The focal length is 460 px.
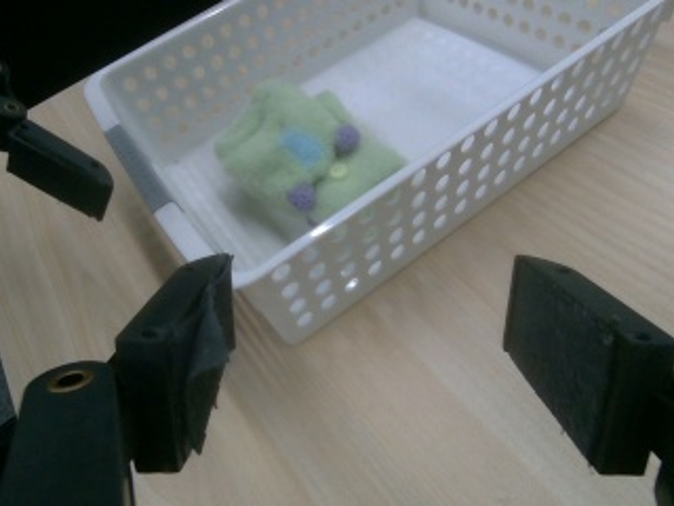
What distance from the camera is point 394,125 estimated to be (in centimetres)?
33.2

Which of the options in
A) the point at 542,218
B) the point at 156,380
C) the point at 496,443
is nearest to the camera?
the point at 156,380

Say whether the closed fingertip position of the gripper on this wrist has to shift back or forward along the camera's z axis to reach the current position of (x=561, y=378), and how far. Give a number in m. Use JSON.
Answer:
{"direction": "back", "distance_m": 0.030}

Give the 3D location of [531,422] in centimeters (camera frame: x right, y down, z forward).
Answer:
(8.6, 7.5, 20.4)

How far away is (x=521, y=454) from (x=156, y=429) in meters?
0.18

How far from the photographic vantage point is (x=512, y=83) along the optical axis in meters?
0.33

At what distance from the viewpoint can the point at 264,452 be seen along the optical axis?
21.9 centimetres

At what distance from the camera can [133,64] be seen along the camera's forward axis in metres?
0.30

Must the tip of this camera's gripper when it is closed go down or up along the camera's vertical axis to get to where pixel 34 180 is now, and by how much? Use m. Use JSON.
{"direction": "up", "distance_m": 0.036}

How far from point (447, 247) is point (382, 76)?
0.17 meters

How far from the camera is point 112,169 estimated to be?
363 mm

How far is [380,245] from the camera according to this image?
224 millimetres

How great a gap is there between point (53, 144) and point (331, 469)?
0.18 m

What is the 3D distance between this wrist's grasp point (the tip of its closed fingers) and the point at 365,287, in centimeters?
13.3

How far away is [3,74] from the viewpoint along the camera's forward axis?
0.18m

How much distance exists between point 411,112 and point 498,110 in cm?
14.1

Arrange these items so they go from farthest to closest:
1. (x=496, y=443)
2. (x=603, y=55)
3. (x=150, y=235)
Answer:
(x=150, y=235), (x=603, y=55), (x=496, y=443)

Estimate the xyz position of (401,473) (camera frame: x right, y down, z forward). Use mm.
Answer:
(28, 97, 202)

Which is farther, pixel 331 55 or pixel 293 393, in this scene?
pixel 331 55

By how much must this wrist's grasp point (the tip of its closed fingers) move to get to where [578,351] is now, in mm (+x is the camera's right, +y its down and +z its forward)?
(34, 10, -35)

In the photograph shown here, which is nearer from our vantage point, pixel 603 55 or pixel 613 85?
pixel 603 55

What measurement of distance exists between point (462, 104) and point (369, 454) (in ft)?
0.80

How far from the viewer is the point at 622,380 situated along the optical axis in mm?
68

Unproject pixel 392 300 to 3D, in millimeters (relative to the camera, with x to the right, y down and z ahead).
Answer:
(30, 26, 251)

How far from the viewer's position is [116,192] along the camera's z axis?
347 millimetres

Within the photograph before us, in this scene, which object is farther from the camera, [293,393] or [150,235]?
[150,235]

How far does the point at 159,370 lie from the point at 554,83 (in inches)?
9.04
